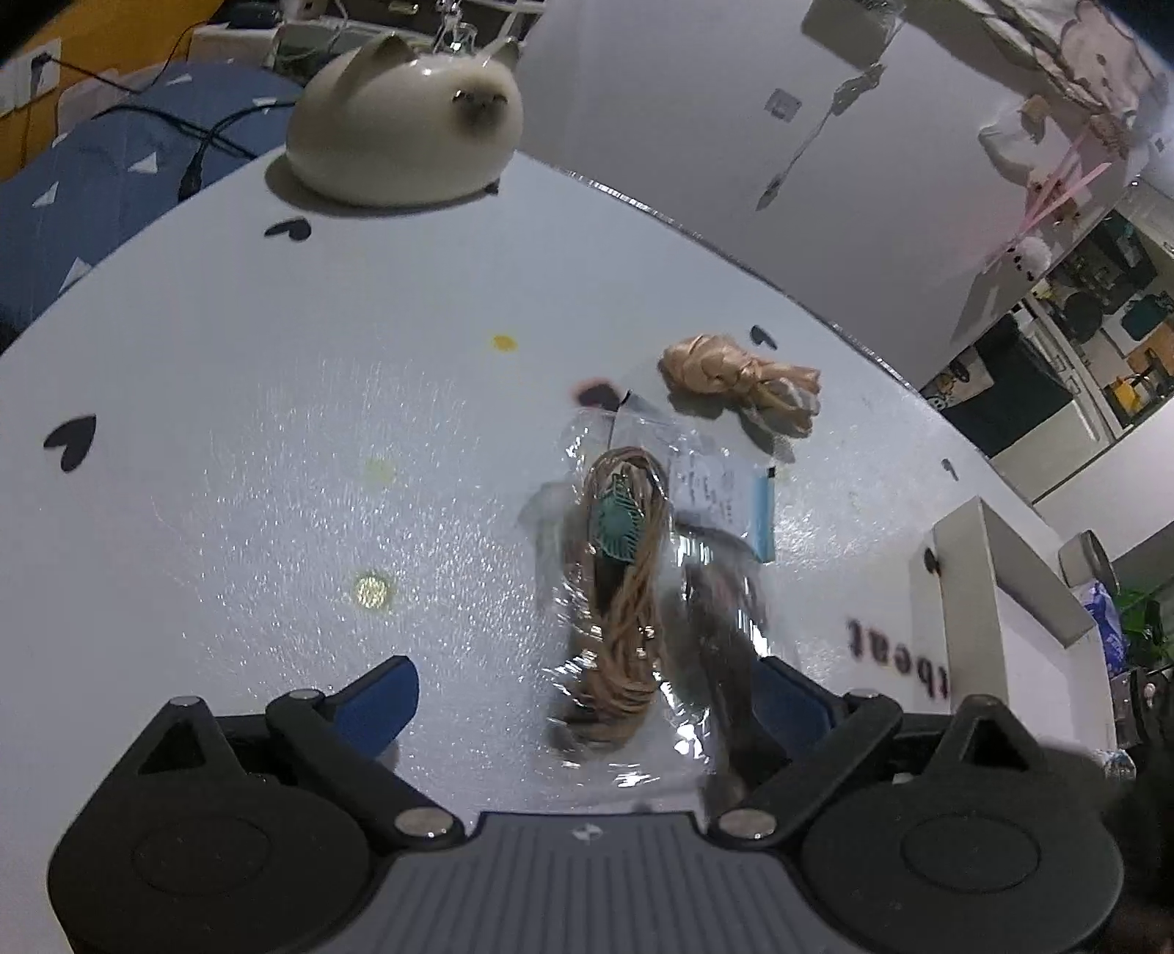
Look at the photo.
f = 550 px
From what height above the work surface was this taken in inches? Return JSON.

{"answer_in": 7.5}

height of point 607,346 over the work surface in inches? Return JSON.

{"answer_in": 0.0}

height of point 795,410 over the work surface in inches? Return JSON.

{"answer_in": 1.2}

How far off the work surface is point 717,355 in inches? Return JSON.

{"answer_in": 1.4}

